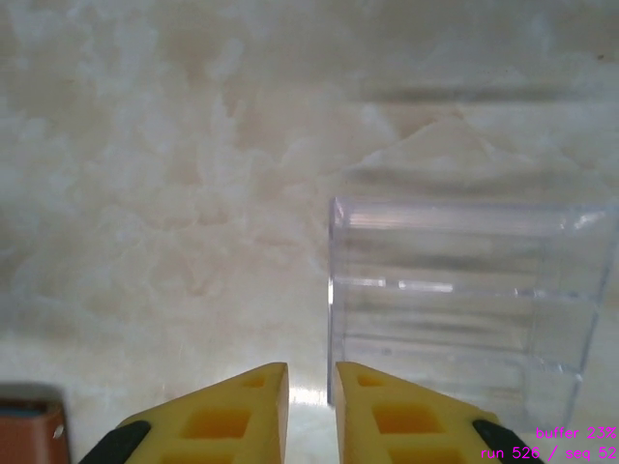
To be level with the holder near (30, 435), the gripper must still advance 10 cm.
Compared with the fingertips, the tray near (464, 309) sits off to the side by 8 cm right.
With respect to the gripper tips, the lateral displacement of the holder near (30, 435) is 18 cm left.
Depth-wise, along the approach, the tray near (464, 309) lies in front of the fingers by 10 cm.
